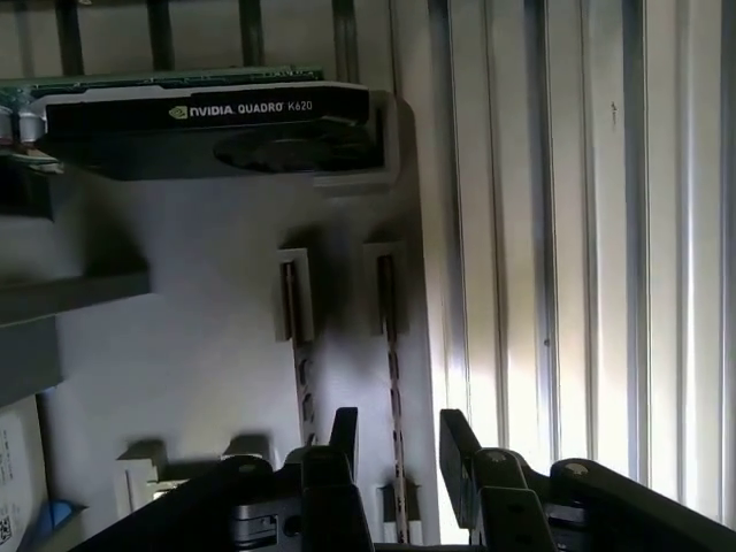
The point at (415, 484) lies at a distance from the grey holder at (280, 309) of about 9.7cm.
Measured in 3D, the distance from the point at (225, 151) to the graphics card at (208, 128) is 2.0cm.
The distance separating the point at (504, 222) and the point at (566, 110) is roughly 5.2cm.
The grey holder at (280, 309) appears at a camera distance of 19.0cm.
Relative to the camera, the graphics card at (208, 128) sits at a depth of 11.5cm.
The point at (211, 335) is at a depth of 19.2cm.
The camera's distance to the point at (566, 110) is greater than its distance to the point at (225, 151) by 5.1cm.
